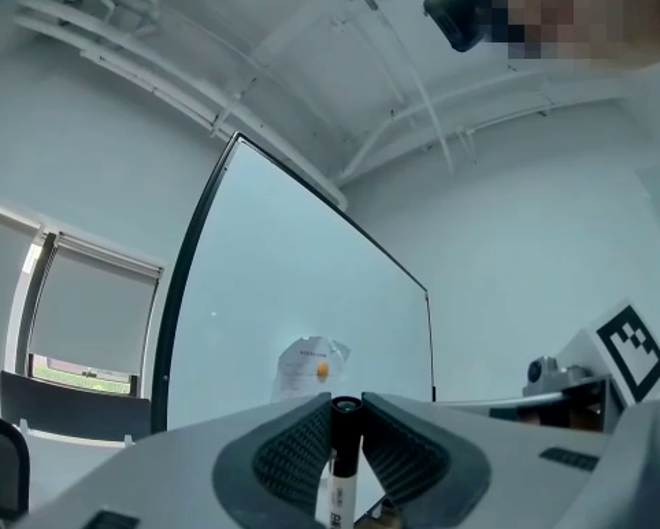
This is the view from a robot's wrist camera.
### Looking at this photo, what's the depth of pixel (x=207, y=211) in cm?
30.5 cm

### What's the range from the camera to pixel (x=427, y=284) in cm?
156.3 cm

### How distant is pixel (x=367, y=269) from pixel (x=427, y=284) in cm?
114.1 cm

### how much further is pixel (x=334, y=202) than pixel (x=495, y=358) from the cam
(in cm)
109.4 cm

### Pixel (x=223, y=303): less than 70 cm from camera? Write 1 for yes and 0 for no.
1

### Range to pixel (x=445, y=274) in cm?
150.0 cm

